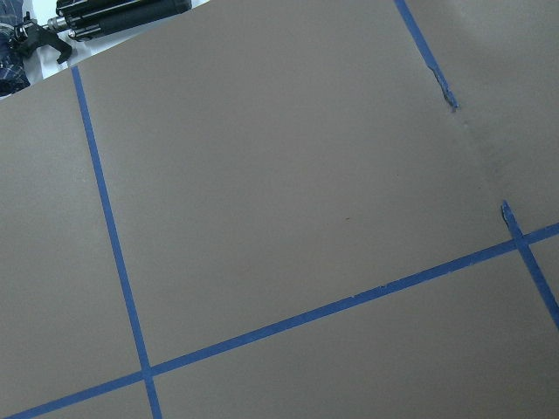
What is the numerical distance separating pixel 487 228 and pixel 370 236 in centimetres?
11.1

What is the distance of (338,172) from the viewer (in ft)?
1.420

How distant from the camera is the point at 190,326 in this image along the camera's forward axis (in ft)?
1.428

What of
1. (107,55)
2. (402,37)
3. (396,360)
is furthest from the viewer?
(107,55)

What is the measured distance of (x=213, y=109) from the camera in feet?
1.564

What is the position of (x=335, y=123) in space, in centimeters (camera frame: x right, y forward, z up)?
(6.1, 44.3, 9.7)

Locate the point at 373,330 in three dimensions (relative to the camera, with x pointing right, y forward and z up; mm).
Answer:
(91, 398, -116)

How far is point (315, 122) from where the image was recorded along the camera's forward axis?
448 mm

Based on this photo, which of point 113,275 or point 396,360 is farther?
point 113,275

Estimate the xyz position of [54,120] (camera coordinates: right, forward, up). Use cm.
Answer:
(-28.9, 52.0, 11.7)

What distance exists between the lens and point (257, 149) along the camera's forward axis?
1.497 ft

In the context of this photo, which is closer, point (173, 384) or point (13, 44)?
point (173, 384)

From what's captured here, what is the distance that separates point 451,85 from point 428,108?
0.033 meters

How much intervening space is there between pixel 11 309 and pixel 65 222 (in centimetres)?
12.2

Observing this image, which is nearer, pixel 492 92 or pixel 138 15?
pixel 492 92

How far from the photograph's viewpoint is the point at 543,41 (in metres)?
0.413

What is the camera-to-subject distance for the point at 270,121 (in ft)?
1.507

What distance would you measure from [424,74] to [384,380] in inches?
12.41

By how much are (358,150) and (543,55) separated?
0.684 feet

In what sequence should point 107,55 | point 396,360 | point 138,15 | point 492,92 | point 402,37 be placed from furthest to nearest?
point 138,15
point 107,55
point 402,37
point 492,92
point 396,360

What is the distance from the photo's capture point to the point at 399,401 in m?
0.382

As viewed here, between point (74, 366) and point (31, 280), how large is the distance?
0.117 metres

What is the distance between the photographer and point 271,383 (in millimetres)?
408
